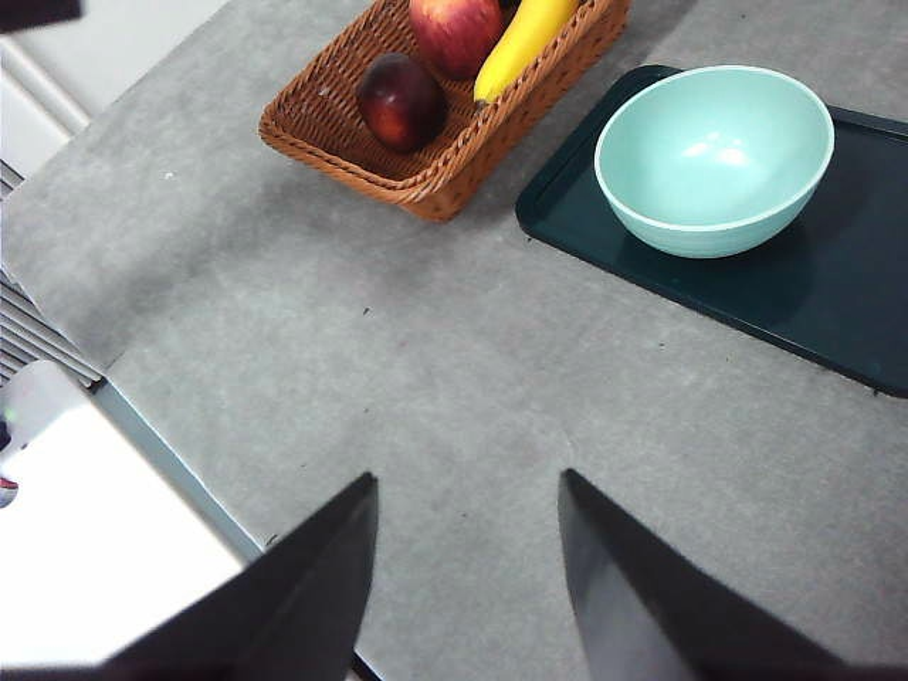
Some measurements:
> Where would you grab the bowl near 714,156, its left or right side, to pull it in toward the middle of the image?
Left
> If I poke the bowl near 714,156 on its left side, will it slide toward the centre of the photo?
No
